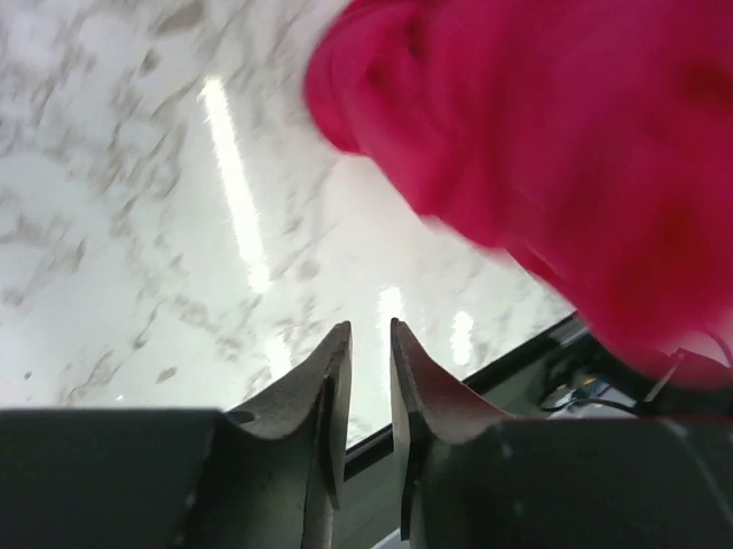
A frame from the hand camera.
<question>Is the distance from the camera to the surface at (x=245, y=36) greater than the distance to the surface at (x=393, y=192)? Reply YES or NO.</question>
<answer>NO</answer>
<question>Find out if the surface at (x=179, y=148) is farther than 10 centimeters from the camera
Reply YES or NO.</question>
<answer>YES</answer>
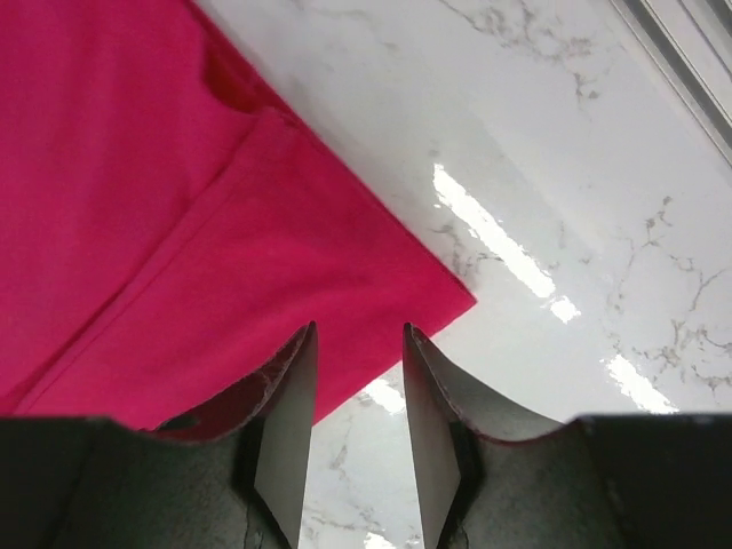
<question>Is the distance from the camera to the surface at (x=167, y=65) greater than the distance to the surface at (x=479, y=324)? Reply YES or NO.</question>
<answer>NO</answer>
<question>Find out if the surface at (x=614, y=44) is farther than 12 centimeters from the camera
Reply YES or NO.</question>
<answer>YES</answer>
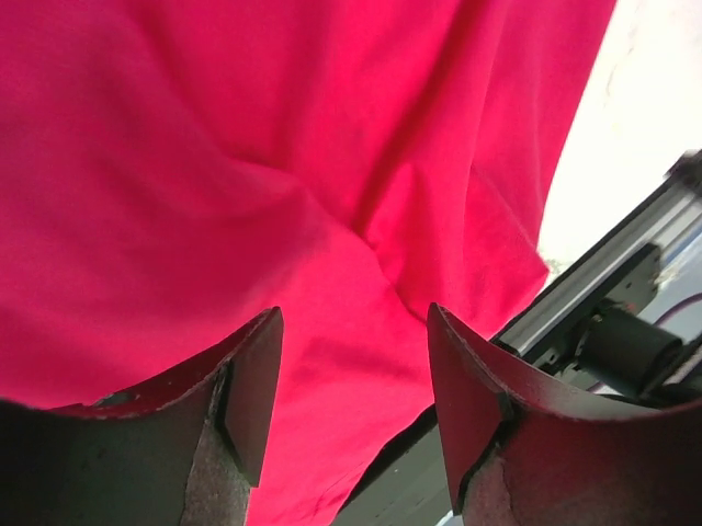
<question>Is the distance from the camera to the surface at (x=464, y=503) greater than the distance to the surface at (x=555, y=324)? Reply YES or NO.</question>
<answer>NO</answer>
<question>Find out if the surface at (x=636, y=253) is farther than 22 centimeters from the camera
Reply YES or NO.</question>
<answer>YES</answer>
